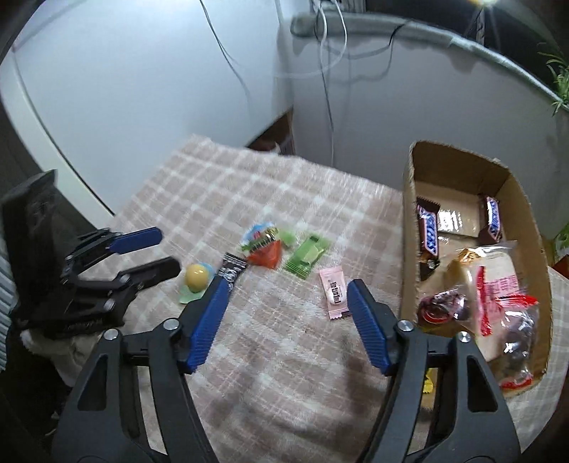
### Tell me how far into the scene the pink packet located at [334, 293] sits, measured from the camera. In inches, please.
7.1 inches

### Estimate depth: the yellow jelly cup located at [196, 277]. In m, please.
0.196 metres

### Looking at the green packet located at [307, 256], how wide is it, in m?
0.023 metres

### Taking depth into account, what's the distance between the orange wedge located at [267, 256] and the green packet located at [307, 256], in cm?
3.7 centimetres

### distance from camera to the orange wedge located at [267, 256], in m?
0.204 metres

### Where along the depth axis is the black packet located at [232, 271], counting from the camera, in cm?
20.3 centimetres

